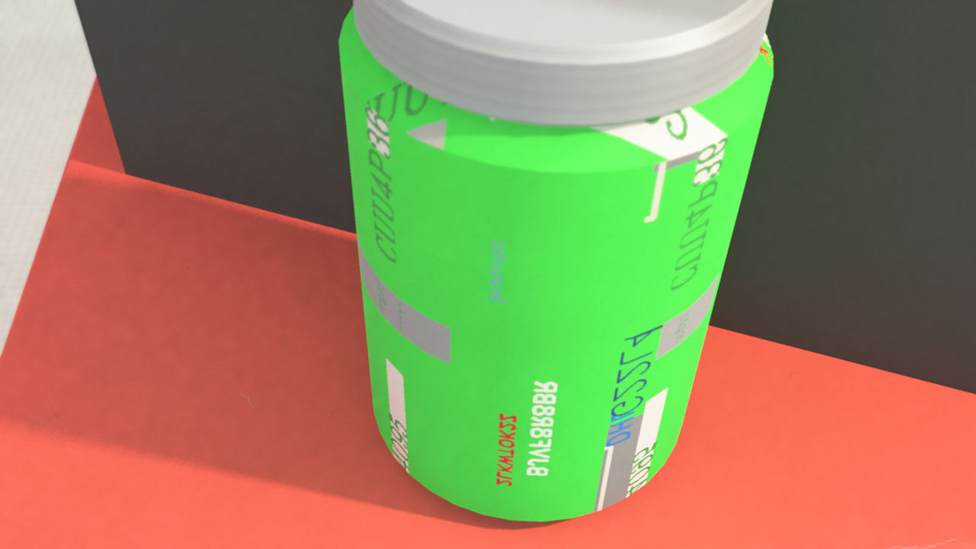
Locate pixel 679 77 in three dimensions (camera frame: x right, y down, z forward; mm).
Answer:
(30, -31, 155)

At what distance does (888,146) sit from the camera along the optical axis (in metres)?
0.228

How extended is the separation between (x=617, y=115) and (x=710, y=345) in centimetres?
13.8

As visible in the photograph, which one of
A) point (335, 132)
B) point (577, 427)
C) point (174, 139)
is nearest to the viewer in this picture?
point (577, 427)

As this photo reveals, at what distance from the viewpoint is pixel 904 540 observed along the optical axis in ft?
0.775

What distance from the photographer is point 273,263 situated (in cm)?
29.9

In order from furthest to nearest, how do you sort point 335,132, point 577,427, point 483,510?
point 335,132 → point 483,510 → point 577,427

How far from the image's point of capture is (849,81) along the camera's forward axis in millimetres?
221

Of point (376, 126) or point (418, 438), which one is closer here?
point (376, 126)

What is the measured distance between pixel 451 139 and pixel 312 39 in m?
0.117

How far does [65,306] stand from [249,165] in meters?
0.067

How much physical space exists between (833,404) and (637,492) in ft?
0.204

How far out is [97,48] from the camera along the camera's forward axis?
0.293m

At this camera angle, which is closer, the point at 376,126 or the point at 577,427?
the point at 376,126

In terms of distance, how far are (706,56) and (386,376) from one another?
10.5 cm

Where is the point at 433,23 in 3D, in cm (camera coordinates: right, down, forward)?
(-0.8, -3.9, 15.3)

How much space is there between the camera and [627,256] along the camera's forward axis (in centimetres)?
17.4

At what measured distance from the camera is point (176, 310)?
284mm

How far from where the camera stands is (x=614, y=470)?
0.224 meters

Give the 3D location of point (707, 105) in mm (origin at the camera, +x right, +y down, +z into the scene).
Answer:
(37, -28, 165)

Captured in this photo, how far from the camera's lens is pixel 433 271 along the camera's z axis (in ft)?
0.601
